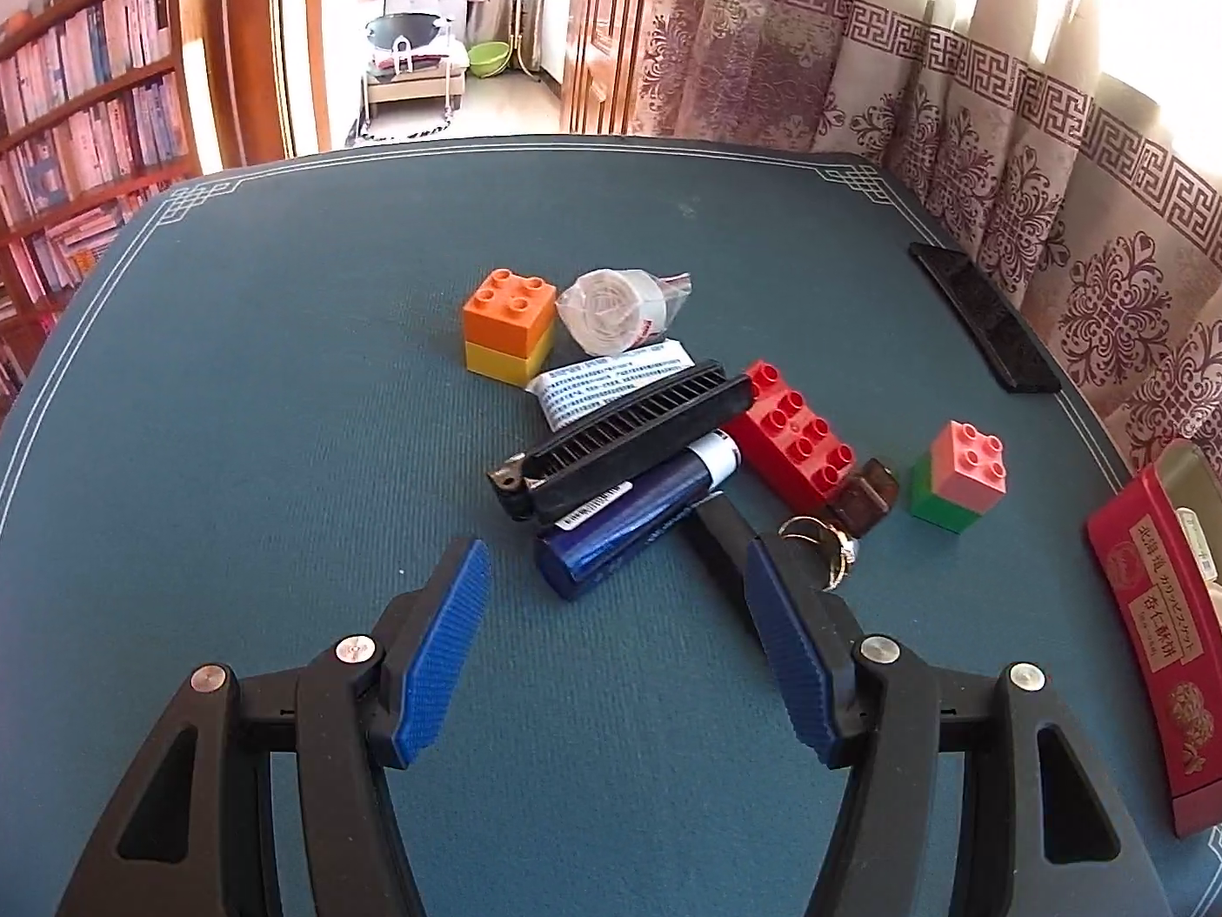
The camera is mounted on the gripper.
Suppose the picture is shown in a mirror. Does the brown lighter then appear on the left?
yes
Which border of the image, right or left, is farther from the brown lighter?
left
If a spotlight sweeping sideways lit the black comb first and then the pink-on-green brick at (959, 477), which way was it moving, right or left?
right
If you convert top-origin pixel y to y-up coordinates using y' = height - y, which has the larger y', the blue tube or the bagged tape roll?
the bagged tape roll
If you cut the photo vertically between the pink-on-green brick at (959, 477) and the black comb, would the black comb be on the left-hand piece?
yes
